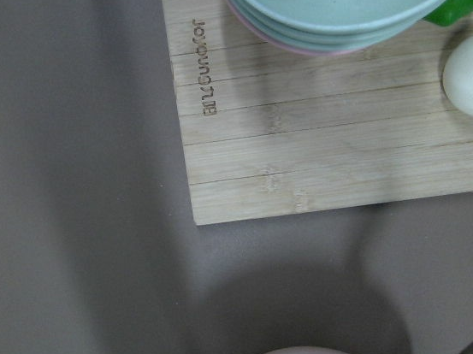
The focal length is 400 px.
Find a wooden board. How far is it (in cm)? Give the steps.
Position in the image: (306, 134)
Edges: (174, 89), (448, 56)
Size in pixels = sqrt((448 - 174)^2 + (89 - 56)^2) = 276 px
Actual size: about 20.1 cm
Depth = focal length * actual size / size in pixels = 400 * 20.1 / 276 = 29.1 cm
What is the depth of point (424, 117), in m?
0.292
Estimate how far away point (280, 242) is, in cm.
32.4
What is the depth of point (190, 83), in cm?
29.6
